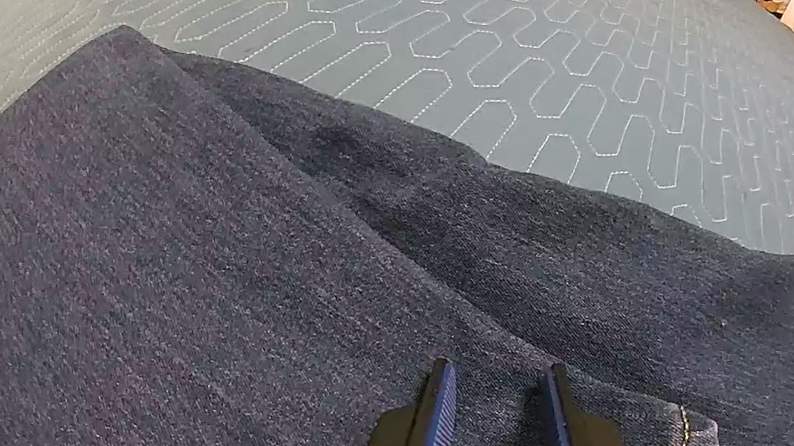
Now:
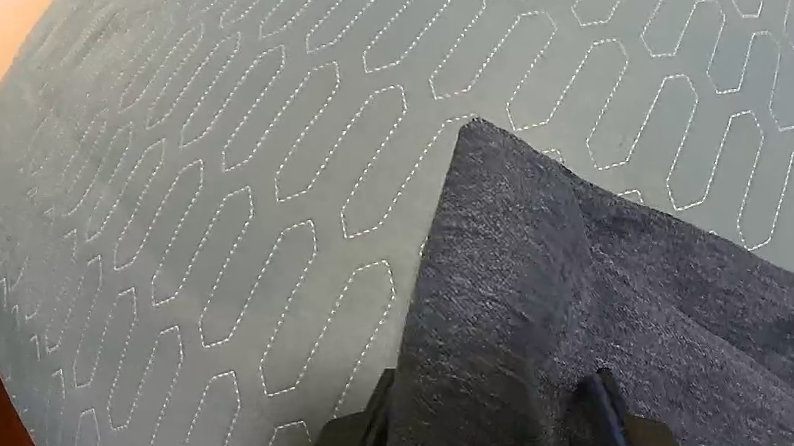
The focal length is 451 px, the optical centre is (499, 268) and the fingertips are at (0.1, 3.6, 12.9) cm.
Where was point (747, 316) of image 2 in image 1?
[289, 125]
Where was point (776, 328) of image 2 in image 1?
[321, 139]
